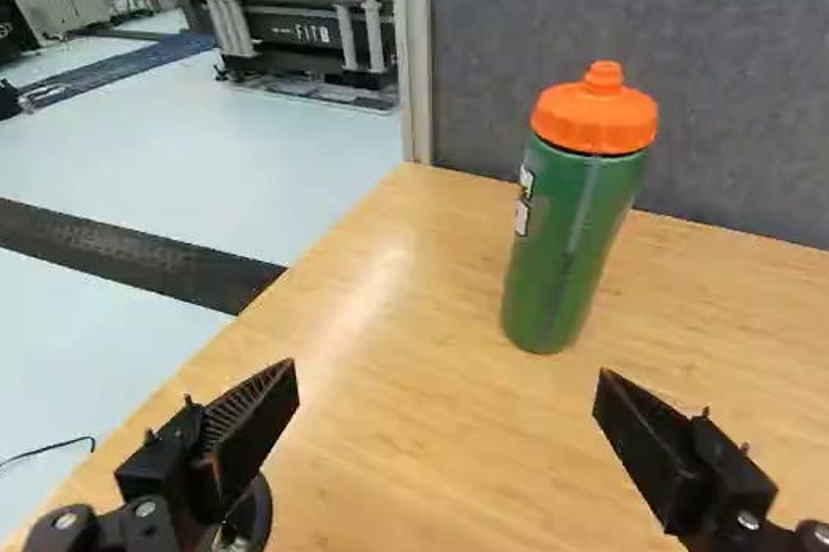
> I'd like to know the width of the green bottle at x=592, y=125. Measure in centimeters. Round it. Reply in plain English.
The green bottle at x=592, y=125 is roughly 7 cm across.
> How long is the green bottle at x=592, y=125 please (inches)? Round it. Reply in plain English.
A ruler laid along the green bottle at x=592, y=125 would read about 9 in.
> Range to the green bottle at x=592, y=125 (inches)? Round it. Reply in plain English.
From where the picture was taken, the green bottle at x=592, y=125 is about 8 in away.
